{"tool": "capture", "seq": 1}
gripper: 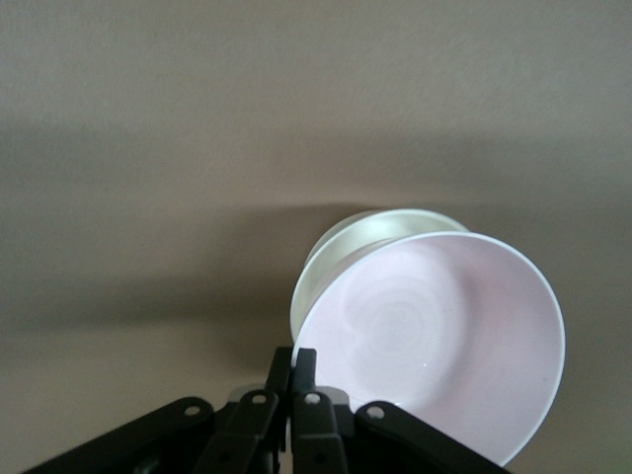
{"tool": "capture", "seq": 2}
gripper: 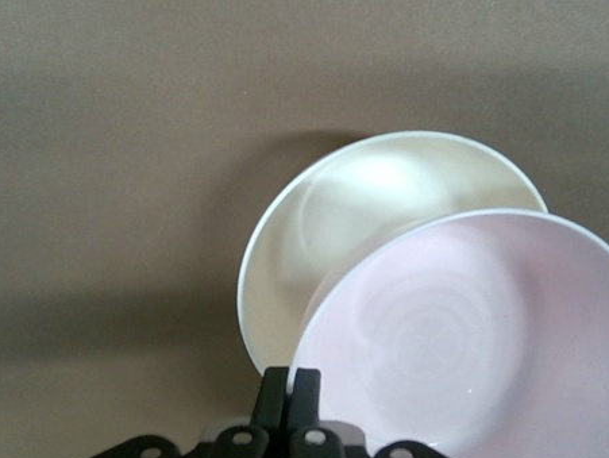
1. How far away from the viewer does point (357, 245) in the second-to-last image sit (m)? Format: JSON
{"answer_m": 0.213}
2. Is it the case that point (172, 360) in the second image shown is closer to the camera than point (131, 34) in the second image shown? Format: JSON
{"answer": false}
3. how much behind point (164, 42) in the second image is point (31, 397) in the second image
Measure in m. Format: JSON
{"answer_m": 0.040}
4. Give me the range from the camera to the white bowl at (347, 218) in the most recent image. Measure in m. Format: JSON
{"answer_m": 0.210}
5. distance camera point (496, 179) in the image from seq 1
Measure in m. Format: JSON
{"answer_m": 0.245}
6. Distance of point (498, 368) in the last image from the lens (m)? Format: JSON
{"answer_m": 0.199}
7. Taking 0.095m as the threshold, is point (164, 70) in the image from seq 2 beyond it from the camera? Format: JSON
{"answer": true}
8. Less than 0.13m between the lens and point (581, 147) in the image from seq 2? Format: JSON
{"answer": false}
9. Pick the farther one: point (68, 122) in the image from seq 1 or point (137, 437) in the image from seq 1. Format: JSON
{"answer": "point (68, 122) in the image from seq 1"}
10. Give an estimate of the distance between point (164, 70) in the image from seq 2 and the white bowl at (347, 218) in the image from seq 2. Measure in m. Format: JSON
{"answer_m": 0.089}
